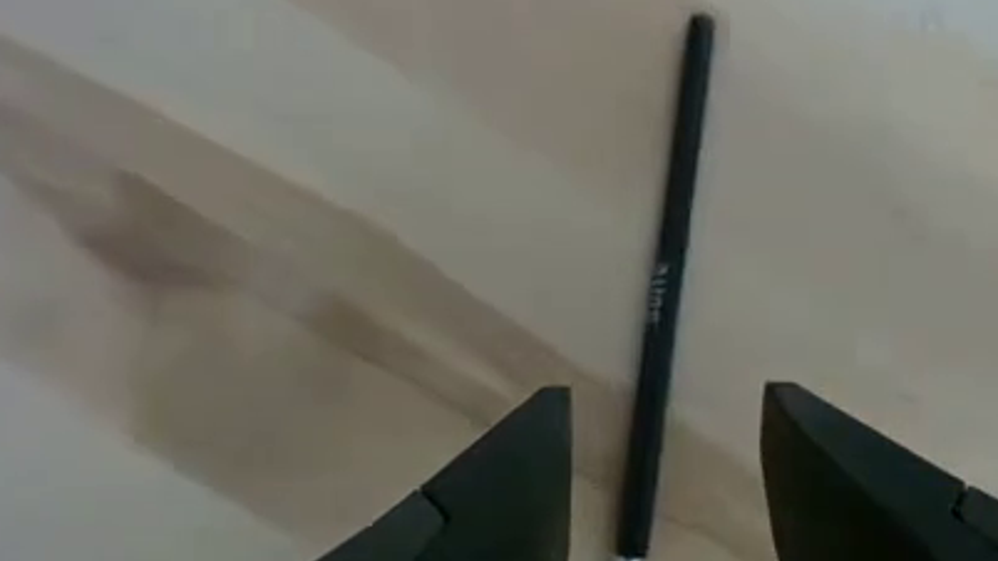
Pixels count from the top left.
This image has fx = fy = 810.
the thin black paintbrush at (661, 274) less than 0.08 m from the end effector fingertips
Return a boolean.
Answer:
true
